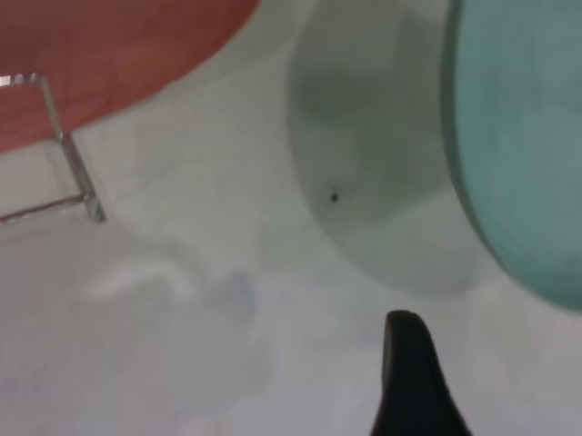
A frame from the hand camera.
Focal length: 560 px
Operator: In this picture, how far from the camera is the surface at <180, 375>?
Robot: 26.9 centimeters
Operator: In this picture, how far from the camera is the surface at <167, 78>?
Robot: 24.5 centimeters
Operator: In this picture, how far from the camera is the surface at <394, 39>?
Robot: 34.6 centimeters
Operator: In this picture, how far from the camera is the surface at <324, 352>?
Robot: 30.4 centimeters
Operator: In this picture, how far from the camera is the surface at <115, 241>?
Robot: 26.1 centimeters
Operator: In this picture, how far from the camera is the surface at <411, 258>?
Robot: 33.5 centimeters
